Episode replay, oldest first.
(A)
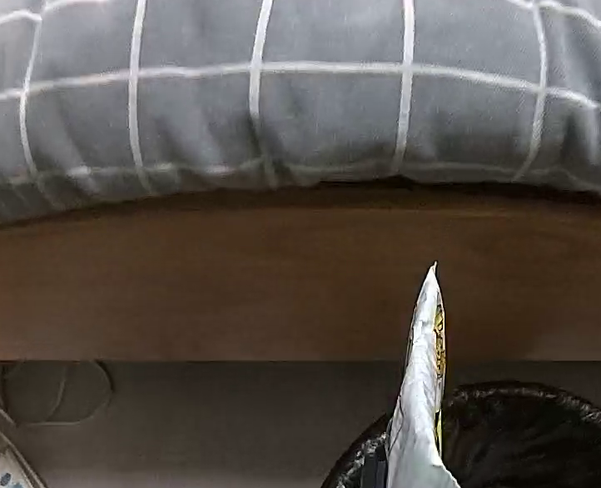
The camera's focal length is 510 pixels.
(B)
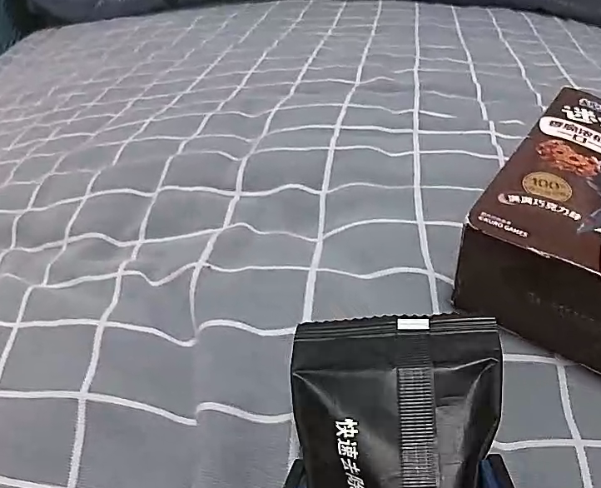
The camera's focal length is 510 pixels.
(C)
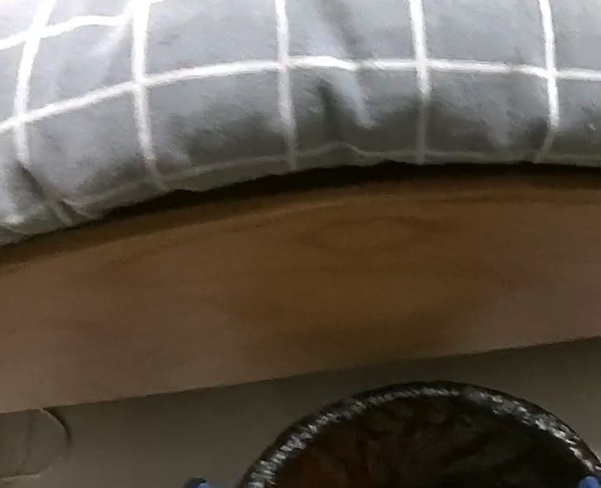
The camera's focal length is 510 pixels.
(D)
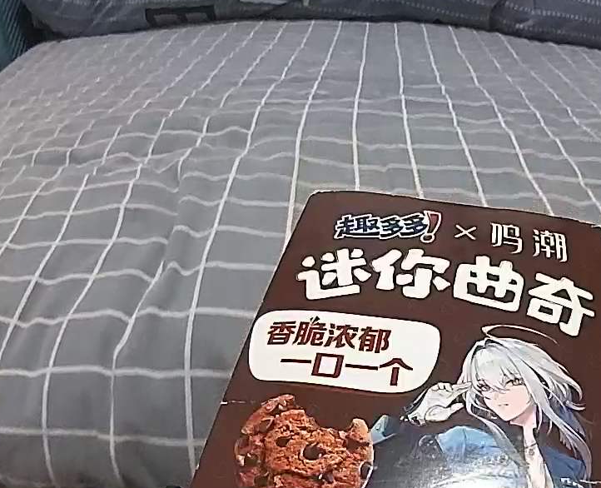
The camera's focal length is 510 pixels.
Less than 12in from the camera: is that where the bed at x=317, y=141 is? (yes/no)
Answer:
No
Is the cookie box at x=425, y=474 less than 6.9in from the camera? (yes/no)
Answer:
Yes
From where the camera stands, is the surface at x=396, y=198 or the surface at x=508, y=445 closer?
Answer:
surface at x=508, y=445
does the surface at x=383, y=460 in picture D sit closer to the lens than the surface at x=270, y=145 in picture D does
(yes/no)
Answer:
Yes
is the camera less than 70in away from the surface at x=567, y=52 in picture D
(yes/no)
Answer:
Yes
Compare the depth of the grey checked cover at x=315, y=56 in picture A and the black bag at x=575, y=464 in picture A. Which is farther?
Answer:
black bag
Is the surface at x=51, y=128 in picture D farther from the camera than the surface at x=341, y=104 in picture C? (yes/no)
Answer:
Yes
